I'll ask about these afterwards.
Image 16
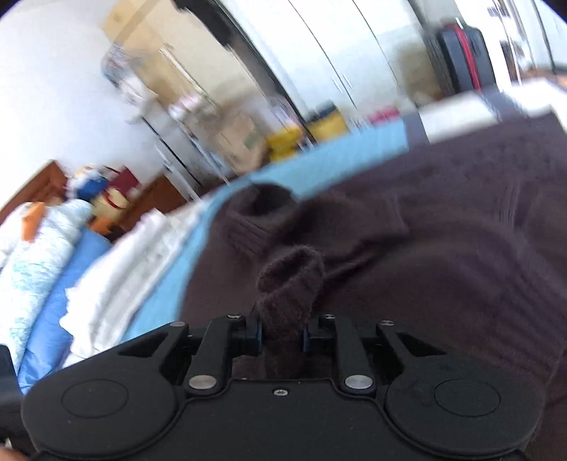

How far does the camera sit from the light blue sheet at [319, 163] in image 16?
1.5 ft
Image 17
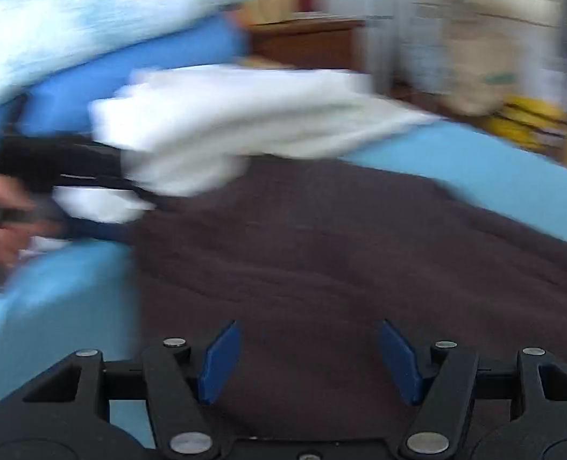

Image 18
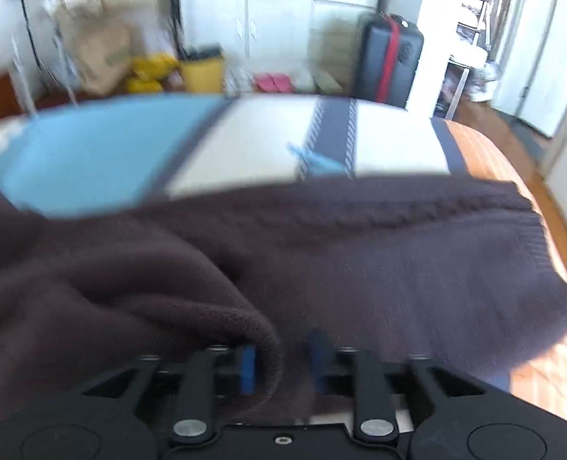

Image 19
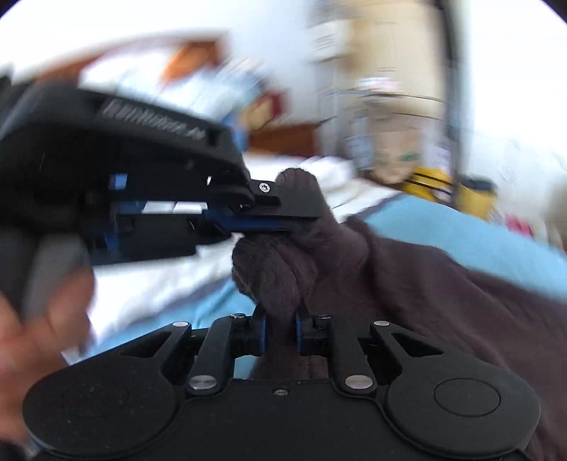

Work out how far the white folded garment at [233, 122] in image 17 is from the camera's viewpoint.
1.6 ft
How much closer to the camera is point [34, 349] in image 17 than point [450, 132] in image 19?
3.5 ft
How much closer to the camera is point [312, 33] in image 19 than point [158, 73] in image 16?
0.8 ft
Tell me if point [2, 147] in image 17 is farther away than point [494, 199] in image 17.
no
